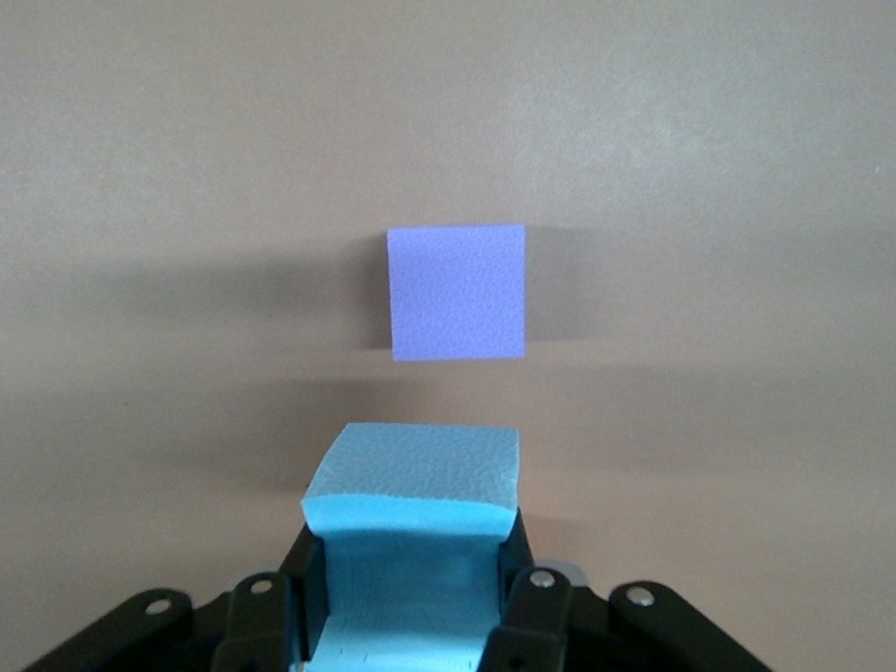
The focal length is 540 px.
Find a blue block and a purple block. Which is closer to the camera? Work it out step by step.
Blue block: pixel (409, 504), depth ≈ 14.8 cm
Purple block: pixel (455, 276), depth ≈ 23.2 cm
Compare the depths: 14.8 < 23.2
Answer: blue block
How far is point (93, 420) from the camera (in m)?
0.31
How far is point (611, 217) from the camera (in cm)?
28.4
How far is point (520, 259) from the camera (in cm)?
23.1
